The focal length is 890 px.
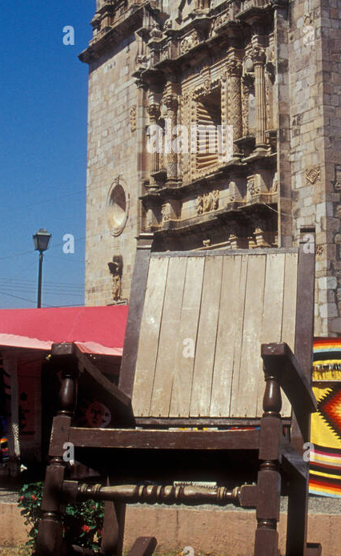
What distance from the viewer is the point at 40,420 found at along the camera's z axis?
39.1ft

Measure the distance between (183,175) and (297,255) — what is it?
1599 cm

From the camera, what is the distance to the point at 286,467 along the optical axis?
410cm

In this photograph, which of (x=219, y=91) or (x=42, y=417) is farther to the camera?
(x=219, y=91)

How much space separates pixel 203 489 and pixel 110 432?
563mm

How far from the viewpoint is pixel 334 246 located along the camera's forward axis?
1463 cm

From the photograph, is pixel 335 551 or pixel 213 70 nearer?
pixel 335 551

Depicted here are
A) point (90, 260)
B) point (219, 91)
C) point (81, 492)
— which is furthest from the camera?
point (90, 260)

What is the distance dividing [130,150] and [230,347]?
1898 cm

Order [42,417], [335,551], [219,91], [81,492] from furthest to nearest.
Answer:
[219,91] → [42,417] → [335,551] → [81,492]

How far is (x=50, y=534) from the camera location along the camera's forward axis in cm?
396

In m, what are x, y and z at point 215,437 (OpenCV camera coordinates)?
(0.19, 0.67, 3.90)

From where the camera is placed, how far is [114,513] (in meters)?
5.03

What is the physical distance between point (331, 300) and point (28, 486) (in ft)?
26.0

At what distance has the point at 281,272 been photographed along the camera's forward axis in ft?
16.3

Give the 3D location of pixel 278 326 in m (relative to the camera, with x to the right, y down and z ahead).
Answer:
(0.58, 0.26, 4.80)

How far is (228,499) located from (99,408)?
8.05 m

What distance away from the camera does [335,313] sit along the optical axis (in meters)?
14.5

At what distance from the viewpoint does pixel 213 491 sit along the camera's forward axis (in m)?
4.25

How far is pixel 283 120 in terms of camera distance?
16.2 m

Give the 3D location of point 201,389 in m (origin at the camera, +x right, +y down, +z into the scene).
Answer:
(0.17, 0.59, 4.86)

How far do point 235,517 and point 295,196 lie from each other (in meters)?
8.68

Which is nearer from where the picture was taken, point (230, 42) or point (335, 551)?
point (335, 551)
